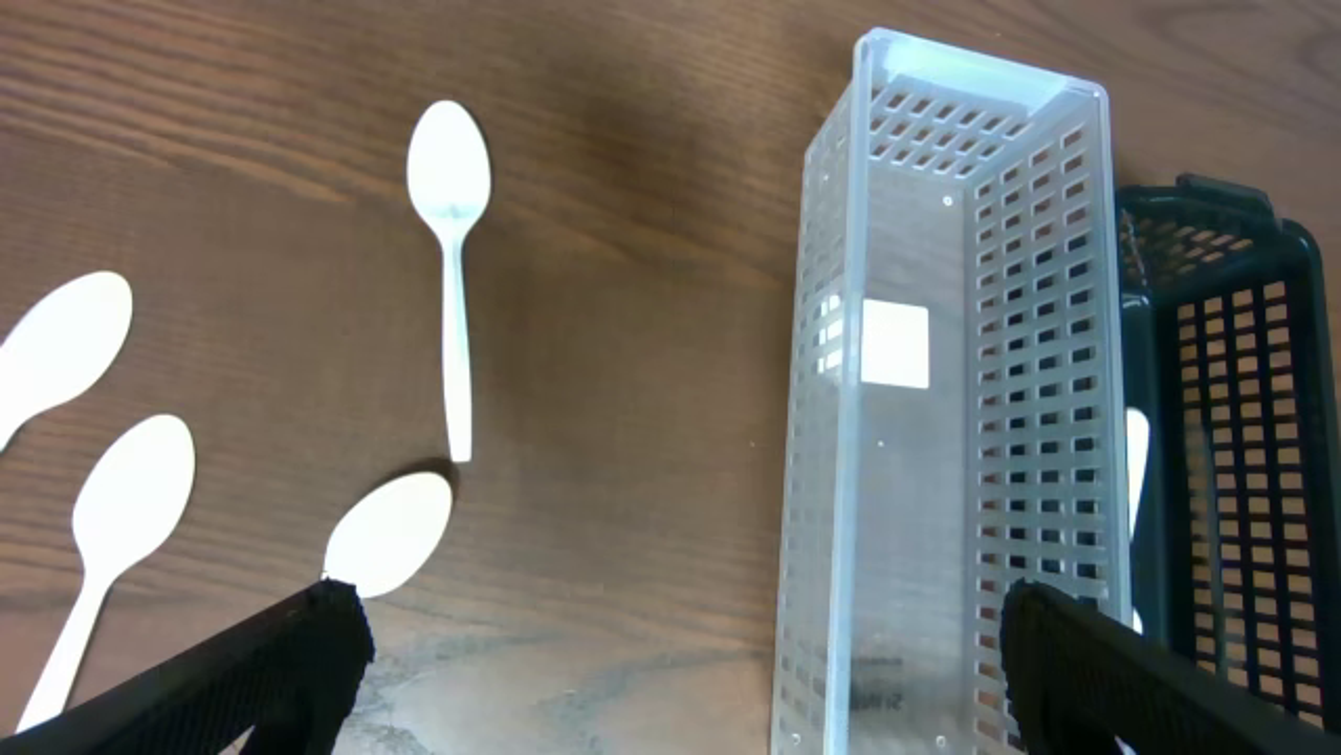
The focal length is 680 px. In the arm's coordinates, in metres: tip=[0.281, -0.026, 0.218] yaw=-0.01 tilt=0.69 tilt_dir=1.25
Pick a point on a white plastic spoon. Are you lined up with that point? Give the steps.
White plastic spoon: at (63, 344)
Spot straight below the gripper: (551, 545)
Gap right in the picture ≈ -0.205 m
Gap up in the picture ≈ 0.081 m
Picture right, in the arm's axes = (cos(yaw), sin(yaw)) = (cos(-0.01), sin(-0.01)) = (1.000, -0.010)
Picture up, in the arm's axes = (-sin(yaw), cos(yaw)) = (0.010, 1.000)
Move = gap right × picture right + gap up × picture up = -0.205 × (1.000, -0.010) + 0.081 × (0.010, 1.000) = (-0.204, 0.083) m
New position = tip + move = (0.281, -0.026) + (-0.204, 0.083) = (0.077, 0.057) m
Length of the move = √((-0.204)² + 0.083²) = 0.220 m
Lined up (within 0.02 m)? 0.220 ≥ 0.02, so no
